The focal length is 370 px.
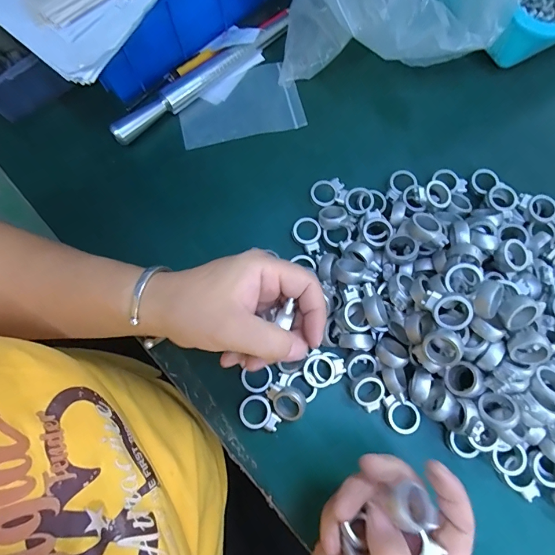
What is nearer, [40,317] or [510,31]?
[40,317]

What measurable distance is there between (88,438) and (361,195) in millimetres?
284

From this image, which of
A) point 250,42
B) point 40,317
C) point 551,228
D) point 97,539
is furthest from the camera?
point 250,42

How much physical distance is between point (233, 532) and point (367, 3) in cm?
51.0

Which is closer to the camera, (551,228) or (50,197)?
(551,228)

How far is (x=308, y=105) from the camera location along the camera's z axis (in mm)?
376

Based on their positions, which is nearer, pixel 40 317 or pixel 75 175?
pixel 40 317

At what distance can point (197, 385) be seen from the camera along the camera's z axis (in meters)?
0.317

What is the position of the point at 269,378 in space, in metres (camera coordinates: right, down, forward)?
(-0.007, 0.084, 0.307)

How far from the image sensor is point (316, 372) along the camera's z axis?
31.1 cm

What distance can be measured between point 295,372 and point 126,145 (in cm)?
27.7

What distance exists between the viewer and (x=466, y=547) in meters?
0.211

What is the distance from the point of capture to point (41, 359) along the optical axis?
214 millimetres

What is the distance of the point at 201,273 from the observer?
0.235m

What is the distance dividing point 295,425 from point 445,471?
0.413 ft

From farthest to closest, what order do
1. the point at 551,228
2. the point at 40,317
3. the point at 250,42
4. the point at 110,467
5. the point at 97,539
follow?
the point at 250,42 > the point at 551,228 > the point at 40,317 > the point at 110,467 > the point at 97,539

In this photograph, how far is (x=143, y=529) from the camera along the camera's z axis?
0.208 meters

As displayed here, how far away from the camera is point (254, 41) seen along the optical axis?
1.226 feet

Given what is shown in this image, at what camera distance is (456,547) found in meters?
0.212

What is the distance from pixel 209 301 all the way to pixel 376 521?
0.158 metres

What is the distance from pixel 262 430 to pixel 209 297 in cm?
14.3

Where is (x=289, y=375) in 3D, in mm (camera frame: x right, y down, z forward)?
(10, 82, 309)

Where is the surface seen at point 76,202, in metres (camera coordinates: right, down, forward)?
(-0.206, -0.077, 0.377)
